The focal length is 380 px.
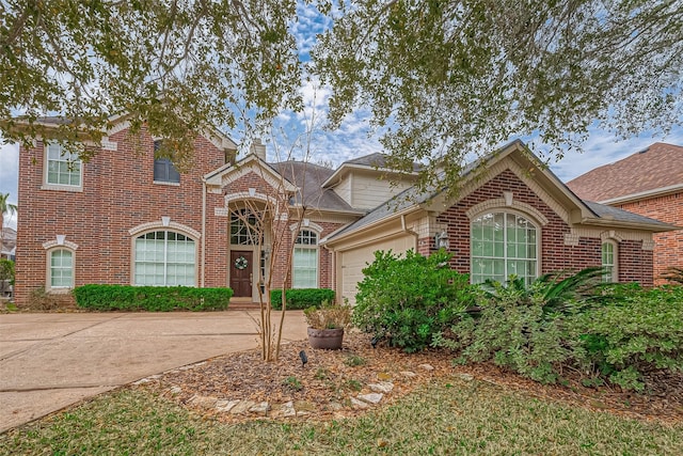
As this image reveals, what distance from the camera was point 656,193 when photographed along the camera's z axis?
13.4 metres

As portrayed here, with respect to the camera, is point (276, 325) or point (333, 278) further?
point (333, 278)

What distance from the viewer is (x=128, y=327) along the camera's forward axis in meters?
8.51

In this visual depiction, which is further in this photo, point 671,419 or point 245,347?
point 245,347

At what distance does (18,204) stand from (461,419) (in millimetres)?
14230

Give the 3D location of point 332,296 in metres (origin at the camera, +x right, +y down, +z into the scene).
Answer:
(-0.33, 2.45, 13.80)

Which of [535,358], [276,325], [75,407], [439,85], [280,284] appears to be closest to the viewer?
[75,407]

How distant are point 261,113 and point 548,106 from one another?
4.68m

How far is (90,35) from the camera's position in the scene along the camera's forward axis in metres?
4.80

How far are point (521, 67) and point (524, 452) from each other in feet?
18.4

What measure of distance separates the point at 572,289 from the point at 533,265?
398 cm

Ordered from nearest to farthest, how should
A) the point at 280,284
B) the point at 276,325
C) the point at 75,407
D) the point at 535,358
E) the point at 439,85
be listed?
the point at 75,407 → the point at 535,358 → the point at 439,85 → the point at 276,325 → the point at 280,284

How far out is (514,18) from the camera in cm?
580

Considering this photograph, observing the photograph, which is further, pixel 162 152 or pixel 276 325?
pixel 276 325

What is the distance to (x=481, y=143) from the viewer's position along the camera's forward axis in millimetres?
6531

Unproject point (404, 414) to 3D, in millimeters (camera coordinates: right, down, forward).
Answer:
(602, 1772, 3645)

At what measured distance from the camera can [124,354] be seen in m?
5.82

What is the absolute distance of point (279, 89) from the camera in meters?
6.00

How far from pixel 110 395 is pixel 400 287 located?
382 cm

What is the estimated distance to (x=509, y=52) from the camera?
19.8 feet

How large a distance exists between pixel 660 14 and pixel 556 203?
4508mm

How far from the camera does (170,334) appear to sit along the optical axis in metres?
7.60

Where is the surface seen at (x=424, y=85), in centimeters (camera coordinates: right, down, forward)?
(134, -229, 621)
